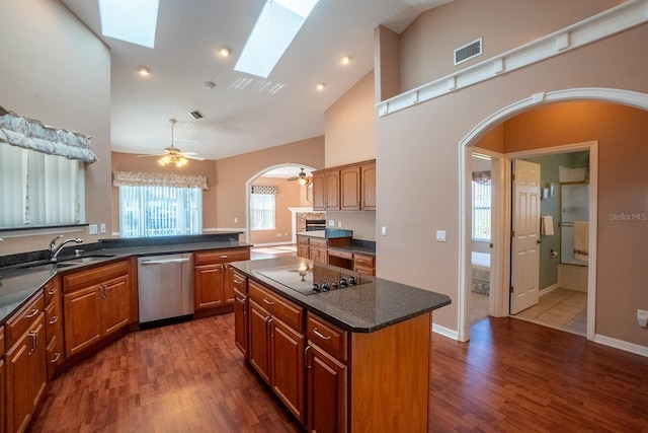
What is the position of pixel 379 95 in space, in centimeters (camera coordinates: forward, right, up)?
(395, 73, 159)

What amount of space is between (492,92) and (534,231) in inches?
91.8

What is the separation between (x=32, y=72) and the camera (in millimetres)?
2650

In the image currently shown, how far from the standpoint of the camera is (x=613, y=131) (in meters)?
3.02

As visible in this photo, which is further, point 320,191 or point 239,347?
point 320,191

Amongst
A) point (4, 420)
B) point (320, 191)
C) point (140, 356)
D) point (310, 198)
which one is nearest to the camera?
point (4, 420)

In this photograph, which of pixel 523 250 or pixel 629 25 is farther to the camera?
pixel 523 250

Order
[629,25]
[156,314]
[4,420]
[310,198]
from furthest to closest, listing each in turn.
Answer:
[310,198], [156,314], [629,25], [4,420]

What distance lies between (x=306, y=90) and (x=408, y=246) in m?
3.15

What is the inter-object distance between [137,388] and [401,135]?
12.0ft

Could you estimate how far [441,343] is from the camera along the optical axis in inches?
124

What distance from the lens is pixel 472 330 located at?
348 cm

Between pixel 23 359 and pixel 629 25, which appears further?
pixel 629 25

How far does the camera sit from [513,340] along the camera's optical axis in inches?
126

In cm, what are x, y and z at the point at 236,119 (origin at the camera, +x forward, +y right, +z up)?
(588, -172, 191)

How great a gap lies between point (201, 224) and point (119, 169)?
2356mm

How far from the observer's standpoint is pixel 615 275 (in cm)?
295

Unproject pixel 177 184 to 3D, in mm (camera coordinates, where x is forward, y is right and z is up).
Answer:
(8008, -3922, 869)

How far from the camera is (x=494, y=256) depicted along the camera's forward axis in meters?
3.82

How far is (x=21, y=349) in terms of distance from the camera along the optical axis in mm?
1717

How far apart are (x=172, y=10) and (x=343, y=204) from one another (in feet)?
10.9

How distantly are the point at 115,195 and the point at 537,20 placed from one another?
8.65 meters

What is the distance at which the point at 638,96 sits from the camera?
2.07 metres
